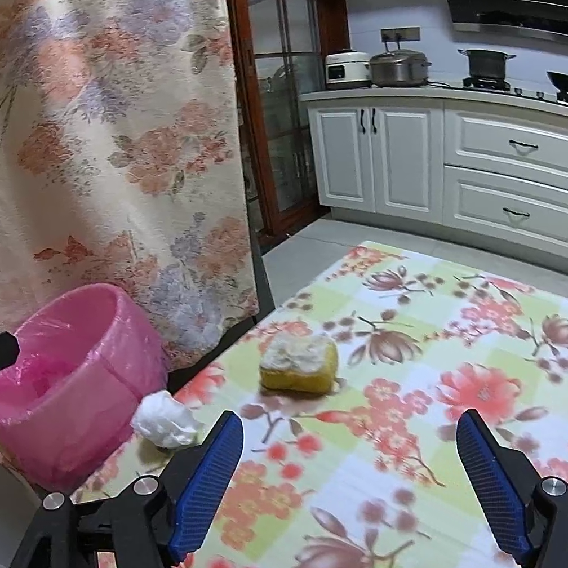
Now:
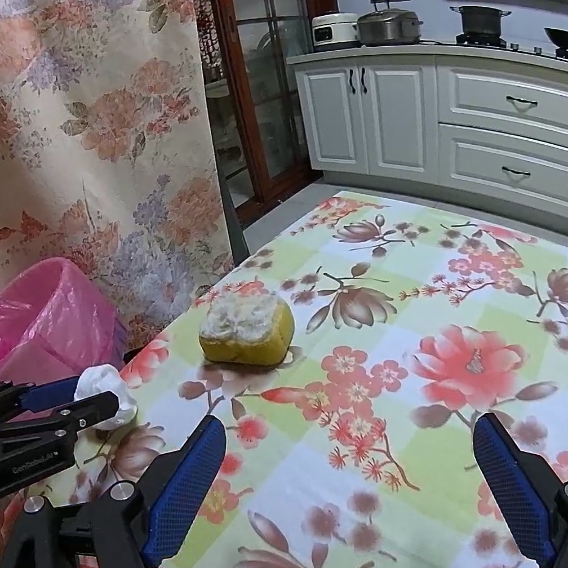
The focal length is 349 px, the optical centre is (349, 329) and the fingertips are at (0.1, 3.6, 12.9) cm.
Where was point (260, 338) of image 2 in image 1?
[316, 370]
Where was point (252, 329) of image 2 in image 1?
[309, 363]
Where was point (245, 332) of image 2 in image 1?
[303, 365]
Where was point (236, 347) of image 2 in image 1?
[293, 378]
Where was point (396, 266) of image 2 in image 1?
[418, 313]
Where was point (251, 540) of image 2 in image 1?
[315, 530]
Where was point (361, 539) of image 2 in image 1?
[403, 524]
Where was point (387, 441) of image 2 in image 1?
[419, 451]
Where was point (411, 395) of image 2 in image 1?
[436, 417]
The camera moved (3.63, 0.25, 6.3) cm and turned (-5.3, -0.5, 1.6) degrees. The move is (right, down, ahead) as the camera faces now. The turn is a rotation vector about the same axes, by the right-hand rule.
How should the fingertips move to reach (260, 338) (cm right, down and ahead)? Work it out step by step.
Match in image 1: (316, 370)
Lens distortion: small
Corrected for the turn = (316, 370) rotated by (5.3, 0.5, -1.6) degrees = (320, 338)
Disparity in x = 320 - 260 = 60 px
Pixels from centre = 320 - 349 = -29 px
Depth = (focal length * move right - pixels from centre * move ahead) / disparity = (349 * 3.63 - (-29) * 6.3) / 60 = (1266.87 - (-182.7)) / 60 = 1449.57 / 60 = 24.2 cm
Right of the camera = (x - centre x) * depth / focal length = (260 - 349) * 24.2 / 349 = -6.2 cm
Down from the camera = (y - centre y) * depth / focal length = (338 - 329) * 24.2 / 349 = 0.6 cm
From the fingertips = (right, down, depth) - fingertips = (-6.2, 0.6, 24.2) - (0.1, 3.6, 12.9) = (-6.3, -3.0, 11.3) cm
Between the fingers? no
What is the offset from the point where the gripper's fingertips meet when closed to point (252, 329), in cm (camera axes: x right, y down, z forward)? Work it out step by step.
Match in image 1: (309, 363)
Lens distortion: small
Corrected for the turn = (309, 363) rotated by (5.3, 0.5, -1.6) degrees = (313, 332)
Disparity in x = 313 - 252 = 61 px
Pixels from centre = 313 - 349 = -36 px
Depth = (focal length * move right - pixels from centre * move ahead) / disparity = (349 * 3.63 - (-36) * 6.3) / 61 = (1266.87 - (-226.8)) / 61 = 1493.67 / 61 = 24.5 cm
Right of the camera ~ -7.0 cm
Down from the camera ~ 0.0 cm
From the fingertips = (right, down, depth) - fingertips = (-7.0, 0.0, 24.5) - (0.1, 3.6, 12.9) = (-7.1, -3.6, 11.6) cm
Between the fingers? no
